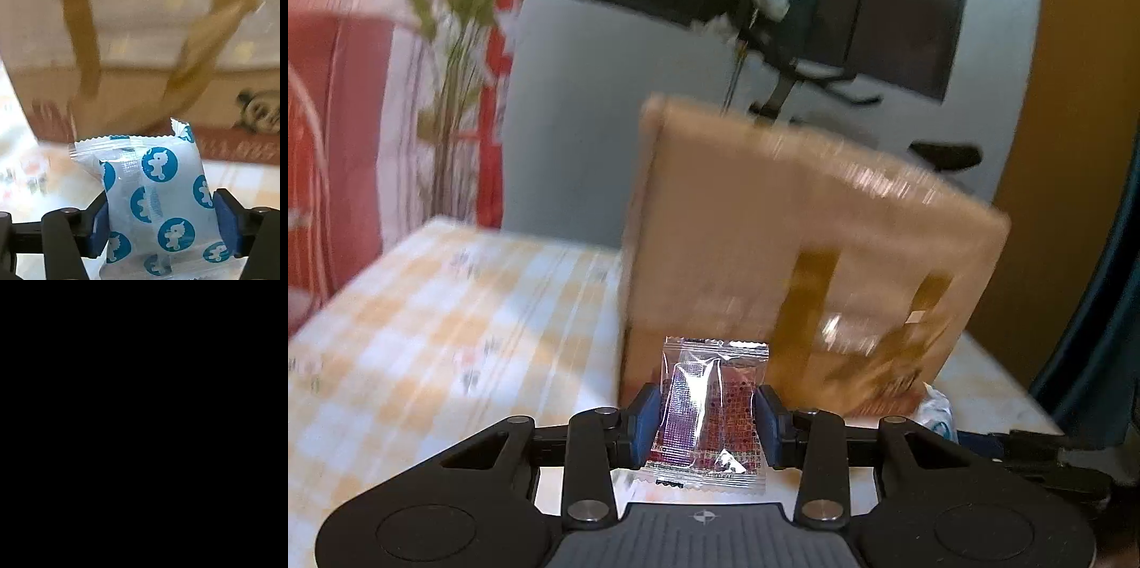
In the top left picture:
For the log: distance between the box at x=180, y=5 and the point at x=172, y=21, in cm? 1.1 cm
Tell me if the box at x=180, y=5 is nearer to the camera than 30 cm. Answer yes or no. Yes
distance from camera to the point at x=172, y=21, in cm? 18.6 cm
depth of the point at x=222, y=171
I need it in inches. 9.4 in
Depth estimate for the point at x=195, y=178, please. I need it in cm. 12.6 cm
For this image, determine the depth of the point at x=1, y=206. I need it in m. 0.263 m
